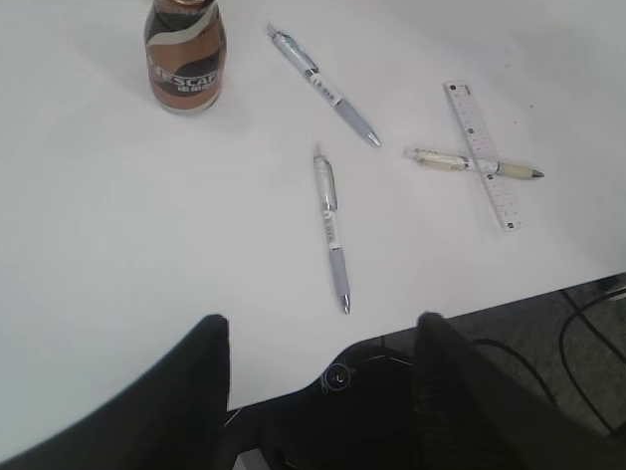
Question: Find the distance between the surface at column 613, row 311 and the camera. No need to be exact.
Answer: 159 cm

Question: Of the two, the surface at column 309, row 119 and the surface at column 127, row 340, which one is farther back?
Answer: the surface at column 309, row 119

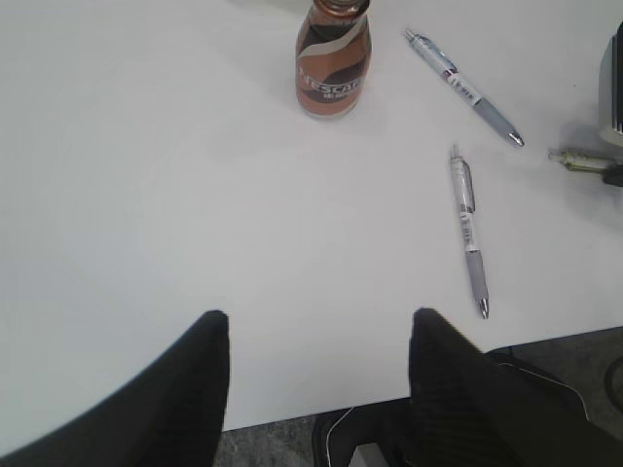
Question: Find the distance between the surface at column 33, row 216 and the camera. No need to be exact.
Answer: 40 cm

Question: Of the two, the surface at column 168, row 254 and the surface at column 205, row 341, which one is farther back?
Answer: the surface at column 168, row 254

